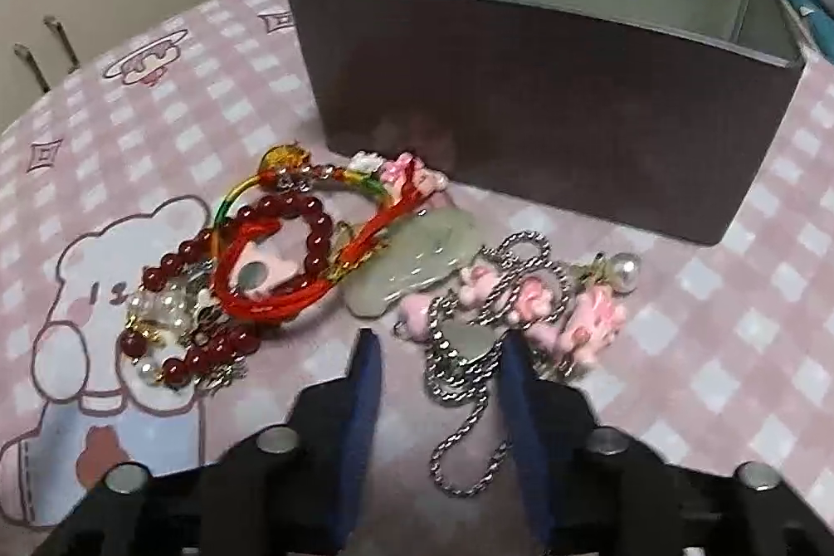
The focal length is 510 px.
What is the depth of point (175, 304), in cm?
13.6
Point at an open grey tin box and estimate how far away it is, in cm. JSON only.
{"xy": [523, 109], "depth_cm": 13.4}
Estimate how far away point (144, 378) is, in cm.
12.4
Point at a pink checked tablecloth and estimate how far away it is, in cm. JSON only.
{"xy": [772, 341], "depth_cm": 12.2}
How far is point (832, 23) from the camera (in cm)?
79.4
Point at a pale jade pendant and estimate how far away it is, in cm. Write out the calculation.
Location: (415, 258)
Opposite edges: (341, 296), (476, 223)
Apparent size = √((476 - 341)² + (296 - 223)²) = 153 px
Physical size ≈ 4.4 cm
Distance from the camera = focal length × physical size / apparent size = 510 × 4.4 / 153 = 14.7 cm
